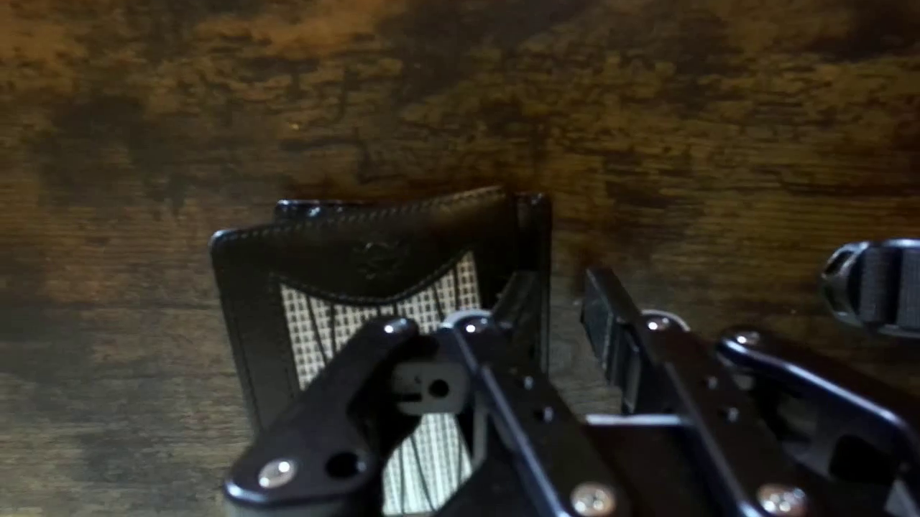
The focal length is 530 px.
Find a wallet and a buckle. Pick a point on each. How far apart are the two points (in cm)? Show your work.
Wallet: at (381, 258), depth ≈ 15.2 cm
Buckle: at (873, 286), depth ≈ 14.1 cm
Difference in the image plane ≈ 13.3 cm
Depth difference = 15.2 - 14.1 = 1.1 cm
Distance = sqrt(difference in the image plane^2 + depth difference^2) = sqrt(13.3^2 + 1.1^2) = 13.3 cm
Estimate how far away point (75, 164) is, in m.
0.174
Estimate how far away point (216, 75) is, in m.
0.164
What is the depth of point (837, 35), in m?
0.155
